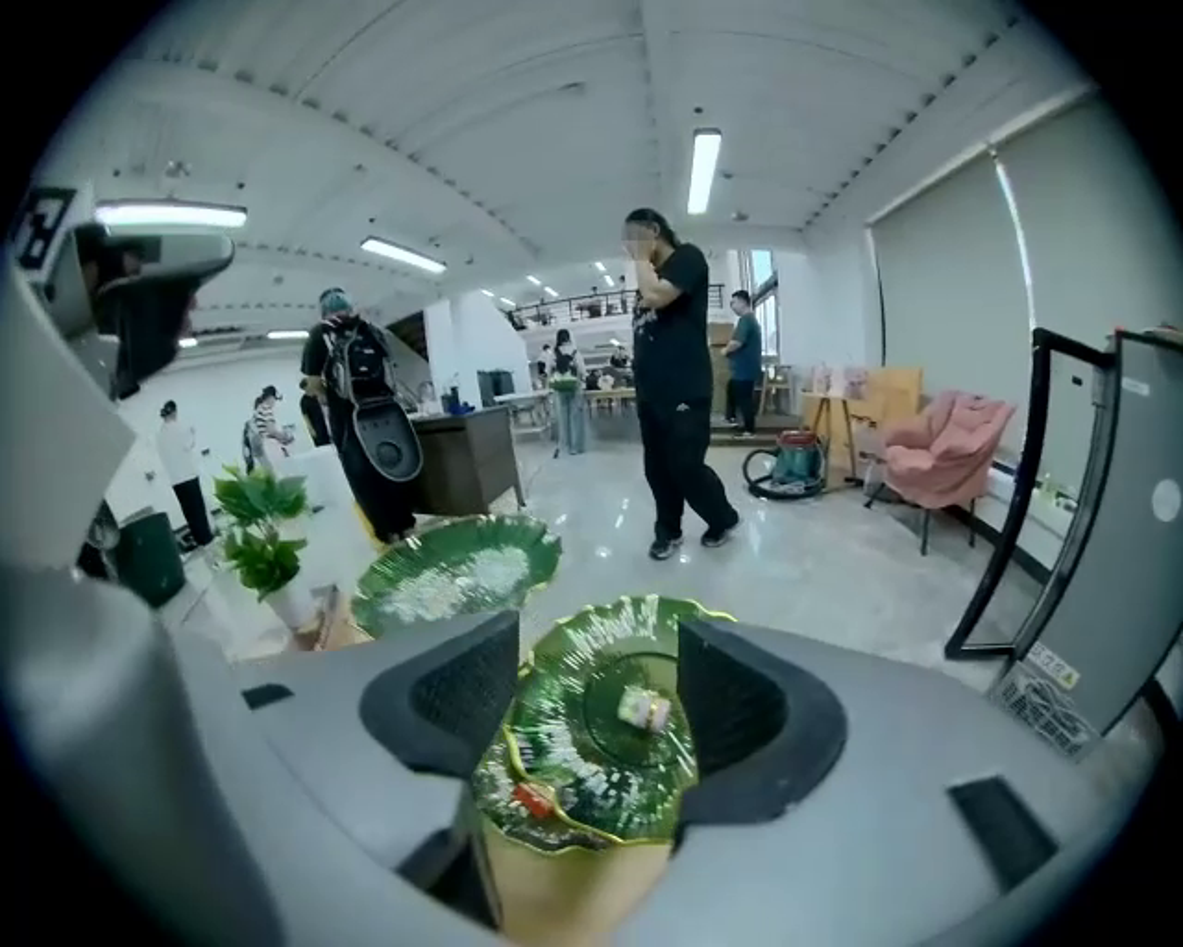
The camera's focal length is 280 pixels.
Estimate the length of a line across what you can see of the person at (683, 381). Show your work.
Actual size ~ 32.1 cm
Edges: (634, 386), (711, 379)
Apparent size = sqrt((711 - 634)**2 + (386 - 379)**2) = 77 px
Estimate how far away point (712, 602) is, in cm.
104.2
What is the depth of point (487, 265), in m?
3.387
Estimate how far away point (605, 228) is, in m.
2.837
